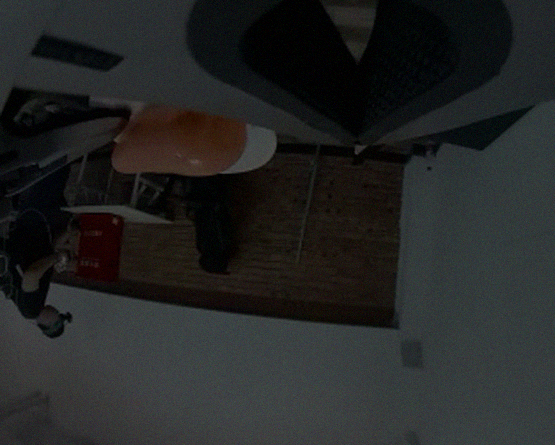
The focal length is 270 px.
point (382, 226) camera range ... 2.0 m
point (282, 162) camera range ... 2.3 m
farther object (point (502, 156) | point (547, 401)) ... Point (502, 156)
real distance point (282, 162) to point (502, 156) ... 1.7 m
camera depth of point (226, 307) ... 2.2 m
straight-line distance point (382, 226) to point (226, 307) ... 1.4 m
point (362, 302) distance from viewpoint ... 1.9 m
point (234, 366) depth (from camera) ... 1.9 m
